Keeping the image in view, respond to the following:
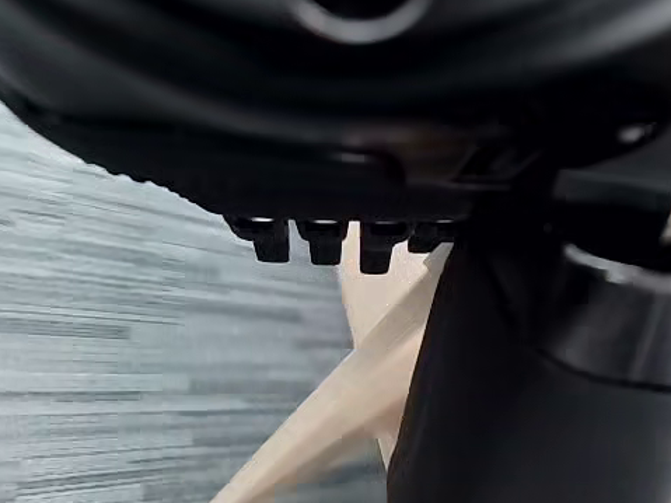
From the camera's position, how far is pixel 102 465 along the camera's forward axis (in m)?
0.593

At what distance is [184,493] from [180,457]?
5.5 cm

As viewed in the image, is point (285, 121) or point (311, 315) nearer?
point (285, 121)

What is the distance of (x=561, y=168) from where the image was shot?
47 millimetres

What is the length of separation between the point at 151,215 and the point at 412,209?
959 mm

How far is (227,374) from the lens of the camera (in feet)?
2.530

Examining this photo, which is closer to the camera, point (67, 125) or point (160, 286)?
point (67, 125)

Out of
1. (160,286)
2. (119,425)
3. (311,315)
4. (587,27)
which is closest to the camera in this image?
(587,27)

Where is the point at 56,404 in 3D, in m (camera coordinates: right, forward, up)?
(-0.413, 0.620, -0.227)

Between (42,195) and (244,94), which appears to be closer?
(244,94)

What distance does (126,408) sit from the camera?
65.8cm

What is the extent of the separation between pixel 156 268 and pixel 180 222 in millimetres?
140

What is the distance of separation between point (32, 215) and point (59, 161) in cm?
15.2

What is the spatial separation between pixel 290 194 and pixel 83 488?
0.701 m

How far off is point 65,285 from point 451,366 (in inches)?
33.22

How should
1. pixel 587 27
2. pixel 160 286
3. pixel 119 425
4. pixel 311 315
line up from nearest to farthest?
pixel 587 27 → pixel 119 425 → pixel 160 286 → pixel 311 315

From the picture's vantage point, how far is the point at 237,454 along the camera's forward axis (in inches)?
26.99

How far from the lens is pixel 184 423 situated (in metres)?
0.681

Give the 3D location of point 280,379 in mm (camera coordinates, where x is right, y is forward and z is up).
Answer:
(-110, 815, -255)

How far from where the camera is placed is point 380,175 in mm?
52

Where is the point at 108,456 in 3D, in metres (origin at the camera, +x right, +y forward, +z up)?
(-0.335, 0.605, -0.302)

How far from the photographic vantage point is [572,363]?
39 millimetres

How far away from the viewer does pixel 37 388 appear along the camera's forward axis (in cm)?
62.3
